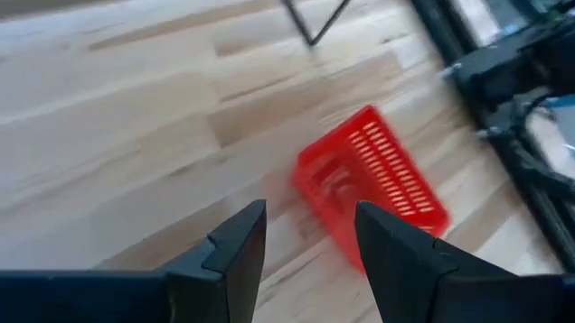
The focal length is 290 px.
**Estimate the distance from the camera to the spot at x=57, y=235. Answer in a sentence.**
The spot at x=57, y=235 lies at roughly 236 mm from the camera.

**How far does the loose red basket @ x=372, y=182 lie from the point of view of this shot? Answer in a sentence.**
The loose red basket @ x=372, y=182 lies at roughly 346 mm from the camera.

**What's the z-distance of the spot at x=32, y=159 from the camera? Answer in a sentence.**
The depth of the spot at x=32, y=159 is 242 mm.

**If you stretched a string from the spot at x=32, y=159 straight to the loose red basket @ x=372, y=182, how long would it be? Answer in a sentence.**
Going straight from the spot at x=32, y=159 to the loose red basket @ x=372, y=182 covers 330 mm.

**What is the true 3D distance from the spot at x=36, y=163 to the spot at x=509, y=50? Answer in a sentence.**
The Euclidean distance from the spot at x=36, y=163 to the spot at x=509, y=50 measures 591 mm.

